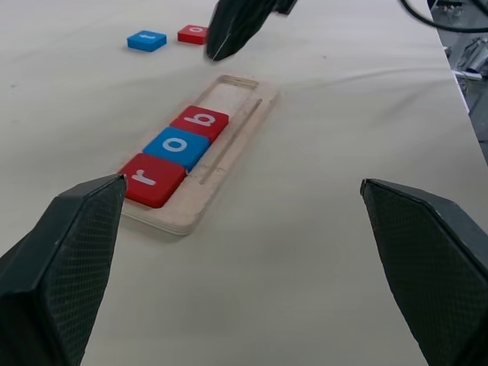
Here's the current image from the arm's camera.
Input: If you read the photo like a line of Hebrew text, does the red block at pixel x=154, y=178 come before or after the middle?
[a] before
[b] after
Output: b
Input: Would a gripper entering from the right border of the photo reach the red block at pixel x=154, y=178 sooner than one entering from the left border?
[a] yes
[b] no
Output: b
